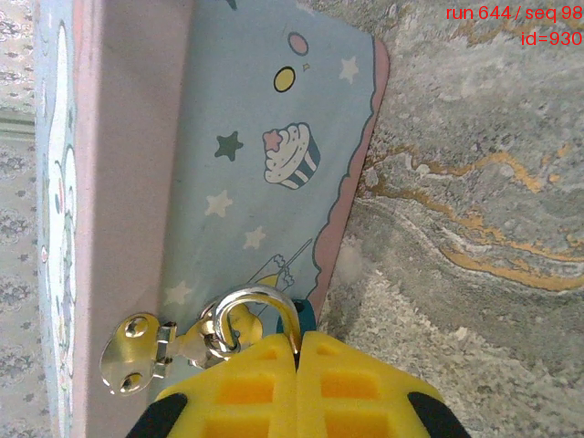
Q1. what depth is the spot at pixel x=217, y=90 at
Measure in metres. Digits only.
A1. 0.070

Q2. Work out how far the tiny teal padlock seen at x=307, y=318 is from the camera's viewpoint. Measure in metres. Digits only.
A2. 0.097

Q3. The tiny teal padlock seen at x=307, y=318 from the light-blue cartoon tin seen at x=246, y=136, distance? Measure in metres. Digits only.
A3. 0.051

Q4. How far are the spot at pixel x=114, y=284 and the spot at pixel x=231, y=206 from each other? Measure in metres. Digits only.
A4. 0.028

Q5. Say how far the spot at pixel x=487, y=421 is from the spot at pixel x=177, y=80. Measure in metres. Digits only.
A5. 0.099

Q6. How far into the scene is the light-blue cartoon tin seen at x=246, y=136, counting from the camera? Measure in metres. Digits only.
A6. 0.078

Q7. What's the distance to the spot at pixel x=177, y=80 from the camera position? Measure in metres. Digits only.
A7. 0.061

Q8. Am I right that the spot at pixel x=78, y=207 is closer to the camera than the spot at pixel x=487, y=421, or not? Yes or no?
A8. yes

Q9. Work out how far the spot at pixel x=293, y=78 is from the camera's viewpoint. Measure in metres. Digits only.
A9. 0.079

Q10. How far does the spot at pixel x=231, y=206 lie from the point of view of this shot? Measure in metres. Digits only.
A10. 0.080

